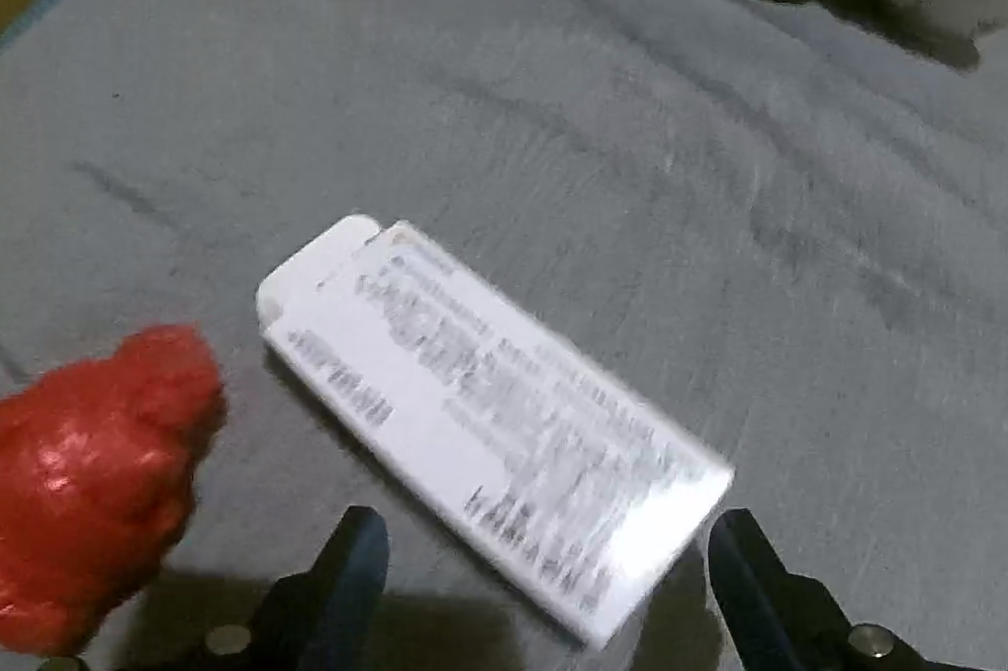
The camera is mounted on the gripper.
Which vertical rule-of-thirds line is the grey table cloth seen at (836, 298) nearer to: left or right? Right.
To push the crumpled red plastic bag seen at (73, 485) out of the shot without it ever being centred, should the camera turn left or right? Right.
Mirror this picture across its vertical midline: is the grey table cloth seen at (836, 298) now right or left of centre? Left.
